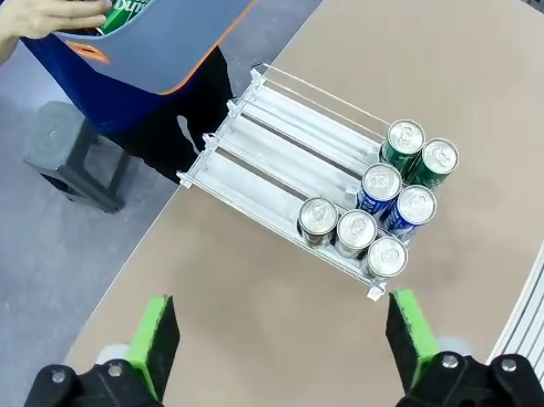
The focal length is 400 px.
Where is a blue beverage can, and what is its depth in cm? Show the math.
Location: (416, 207)
Edge pixels: (395, 202), (426, 222)
Size in pixels = sqrt((426 - 395)^2 + (222 - 202)^2) = 37 px
Real size: about 4.7 cm
Depth = focal length * real size / size in pixels = 400 * 4.7 / 37 = 50.8 cm
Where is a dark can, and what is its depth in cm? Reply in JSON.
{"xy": [438, 162], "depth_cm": 50.3}
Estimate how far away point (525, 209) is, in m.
0.613
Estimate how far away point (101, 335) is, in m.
0.610
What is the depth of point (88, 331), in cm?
61.4
